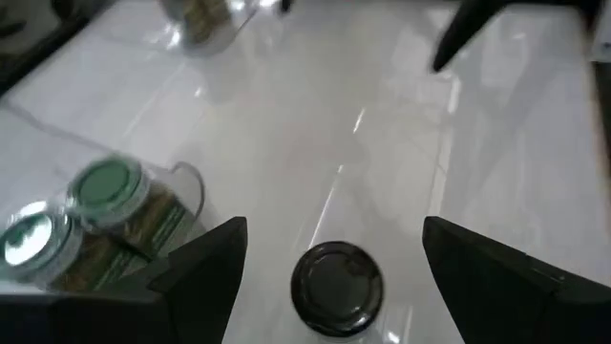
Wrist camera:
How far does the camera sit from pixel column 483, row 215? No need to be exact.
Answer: 26 centimeters
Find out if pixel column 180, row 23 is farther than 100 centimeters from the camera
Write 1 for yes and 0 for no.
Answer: 0
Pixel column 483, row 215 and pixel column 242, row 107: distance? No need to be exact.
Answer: 28 centimeters
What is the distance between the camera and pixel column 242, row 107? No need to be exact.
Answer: 37 centimeters
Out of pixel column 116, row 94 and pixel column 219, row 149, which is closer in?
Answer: pixel column 219, row 149
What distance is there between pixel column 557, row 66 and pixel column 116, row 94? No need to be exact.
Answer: 55 centimeters
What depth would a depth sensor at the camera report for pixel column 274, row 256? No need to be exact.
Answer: 26 centimeters
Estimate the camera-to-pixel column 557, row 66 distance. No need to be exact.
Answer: 36 centimeters
